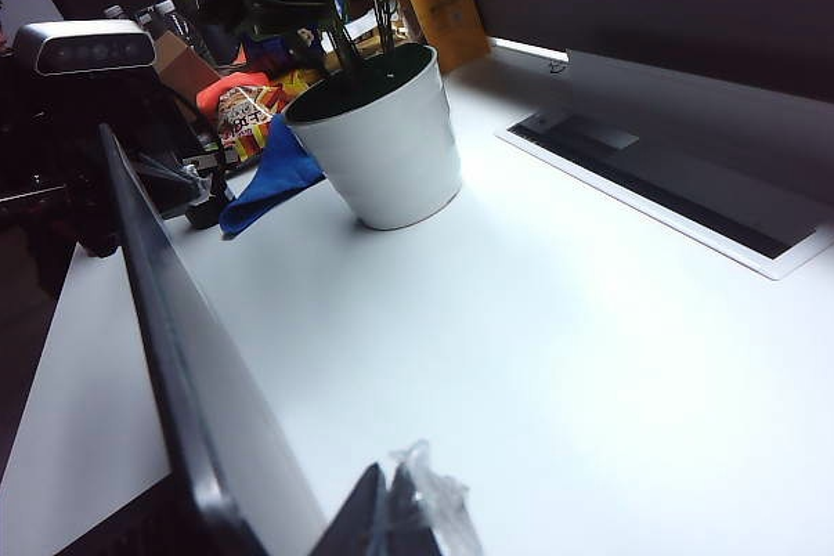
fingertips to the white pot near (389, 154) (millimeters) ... 423
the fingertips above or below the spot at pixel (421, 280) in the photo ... below
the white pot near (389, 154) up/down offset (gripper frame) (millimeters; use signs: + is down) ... 136
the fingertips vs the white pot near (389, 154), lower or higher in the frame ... lower
